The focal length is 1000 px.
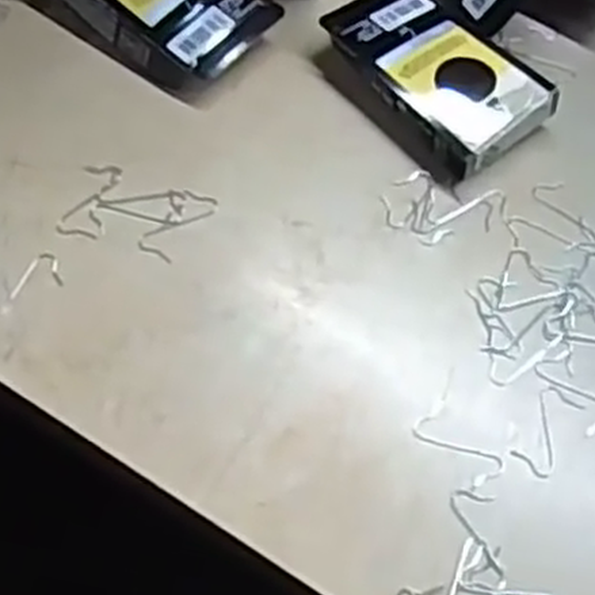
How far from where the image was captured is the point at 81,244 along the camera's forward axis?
40.5 cm

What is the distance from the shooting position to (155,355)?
38.3 cm

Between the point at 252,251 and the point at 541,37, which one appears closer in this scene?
the point at 252,251

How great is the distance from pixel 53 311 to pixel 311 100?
0.144m

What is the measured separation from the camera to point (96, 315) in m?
0.390

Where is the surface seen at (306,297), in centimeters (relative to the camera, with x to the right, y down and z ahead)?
(0.4, 0.0, 39.6)

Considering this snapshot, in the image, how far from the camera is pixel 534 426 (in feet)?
1.215

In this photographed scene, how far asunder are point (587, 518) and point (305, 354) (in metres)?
0.120

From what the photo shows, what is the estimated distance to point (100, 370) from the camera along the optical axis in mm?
380

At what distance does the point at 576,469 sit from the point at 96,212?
0.701ft

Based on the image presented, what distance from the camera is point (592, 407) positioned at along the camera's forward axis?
14.74 inches

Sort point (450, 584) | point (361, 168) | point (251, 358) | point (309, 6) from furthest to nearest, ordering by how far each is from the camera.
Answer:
point (309, 6), point (361, 168), point (251, 358), point (450, 584)

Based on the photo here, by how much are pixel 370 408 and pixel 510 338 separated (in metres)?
0.063

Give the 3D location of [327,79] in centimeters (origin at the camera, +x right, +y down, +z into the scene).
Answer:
(1.4, -9.8, 44.6)

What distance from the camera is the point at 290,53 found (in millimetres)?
453

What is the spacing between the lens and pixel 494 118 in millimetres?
411

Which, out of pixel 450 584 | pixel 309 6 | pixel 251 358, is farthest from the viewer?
pixel 309 6

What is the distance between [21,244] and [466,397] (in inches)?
7.24

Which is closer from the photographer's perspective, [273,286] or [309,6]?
[273,286]

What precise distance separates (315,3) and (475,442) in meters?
0.225

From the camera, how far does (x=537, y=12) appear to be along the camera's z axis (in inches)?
18.49

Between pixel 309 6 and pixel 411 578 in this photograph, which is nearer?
pixel 411 578

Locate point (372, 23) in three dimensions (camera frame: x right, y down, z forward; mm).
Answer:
(33, -123, 440)
